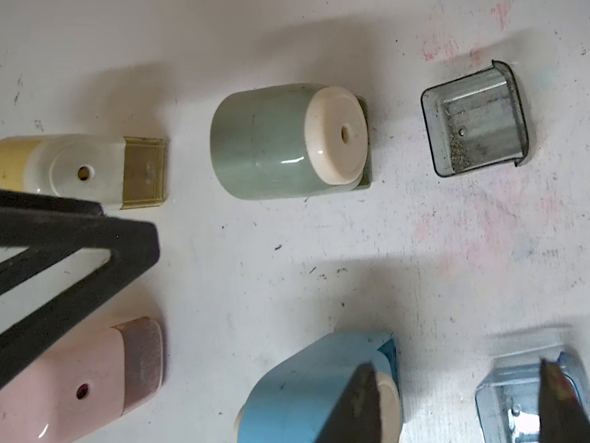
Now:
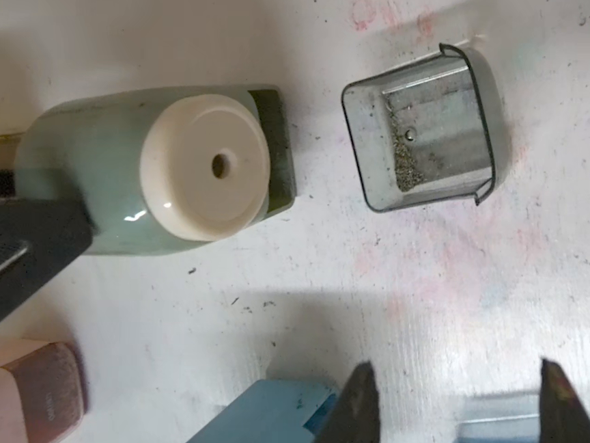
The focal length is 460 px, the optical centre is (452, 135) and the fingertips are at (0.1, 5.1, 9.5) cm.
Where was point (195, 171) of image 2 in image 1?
[334, 133]
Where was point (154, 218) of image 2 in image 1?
[309, 160]
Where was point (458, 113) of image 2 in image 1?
[497, 115]
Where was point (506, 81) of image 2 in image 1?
[532, 92]
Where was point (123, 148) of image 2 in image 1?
[292, 114]
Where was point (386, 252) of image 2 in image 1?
[440, 221]
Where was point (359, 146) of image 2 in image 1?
[431, 134]
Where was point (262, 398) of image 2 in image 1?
[336, 340]
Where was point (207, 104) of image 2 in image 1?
[340, 92]
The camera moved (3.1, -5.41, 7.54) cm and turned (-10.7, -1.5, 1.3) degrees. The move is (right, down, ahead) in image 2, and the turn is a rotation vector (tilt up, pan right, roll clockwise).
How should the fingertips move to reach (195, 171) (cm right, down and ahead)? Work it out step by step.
Same point in image 1: (334, 133)
Lens distortion: small
Without the rotation = (334, 133) rotated by (10.7, 1.5, -1.3) degrees = (344, 49)
Parallax in x = 344 - 195 = 149 px
Pixels from centre = 344 - 452 = -108 px
Depth = (focal length * move right - pixels from centre * move ahead) / parallax = (460 * 3.1 - (-108) * 7.54) / 149 = (1426 - (-814.32)) / 149 = 2240.32 / 149 = 15.0 cm
Right of the camera = (x - centre x) * depth / focal length = (195 - 452) * 15.0 / 460 = -8.4 cm
Down from the camera = (y - centre y) * depth / focal length = (171 - 135) * 15.0 / 460 = 1.2 cm
Offset = (right, down, depth) - fingertips = (-8.4, 1.2, 15.0) - (0.1, 5.1, 9.5) = (-8.5, -3.9, 5.5) cm
Is that point where the fingertips would close? no
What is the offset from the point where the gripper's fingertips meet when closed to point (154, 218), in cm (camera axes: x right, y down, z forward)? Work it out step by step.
Same point in image 1: (309, 160)
Lens distortion: small
Without the rotation = (309, 160) rotated by (10.7, 1.5, -1.3) degrees = (321, 77)
Parallax in x = 321 - 154 = 167 px
Pixels from centre = 321 - 452 = -131 px
Depth = (focal length * move right - pixels from centre * move ahead) / parallax = (460 * 3.1 - (-131) * 7.54) / 167 = (1426 - (-987.74)) / 167 = 2413.74 / 167 = 14.5 cm
Right of the camera ≈ -9.4 cm
Down from the camera ≈ 2.4 cm
Offset = (right, down, depth) - fingertips = (-9.4, 2.4, 14.5) - (0.1, 5.1, 9.5) = (-9.5, -2.7, 5.0) cm
Is that point where the fingertips would close? no
